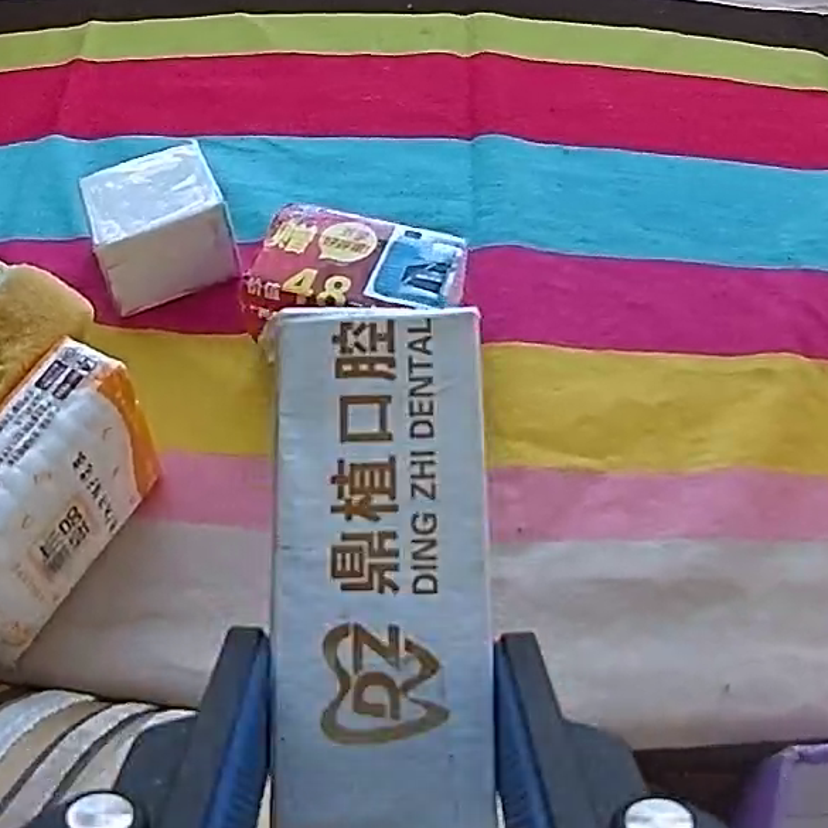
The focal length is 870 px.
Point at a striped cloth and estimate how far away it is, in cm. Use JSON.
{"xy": [797, 280], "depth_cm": 28.1}
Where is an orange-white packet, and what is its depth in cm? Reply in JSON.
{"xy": [26, 507], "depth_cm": 18.4}
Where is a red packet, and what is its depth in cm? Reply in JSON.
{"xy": [358, 259], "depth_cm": 24.6}
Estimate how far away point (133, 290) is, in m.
0.269
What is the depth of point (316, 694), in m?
0.108
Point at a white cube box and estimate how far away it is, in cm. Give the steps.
Pixel: (156, 224)
Edges: (94, 251), (226, 203)
Span in pixels = √((226 − 94)² + (251 − 203)²) = 140 px
Actual span ≈ 4.3 cm
Distance from the camera = focal length × actual span ÷ span in pixels = 870 × 4.3 ÷ 140 = 26.7 cm
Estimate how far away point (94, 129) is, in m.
0.342
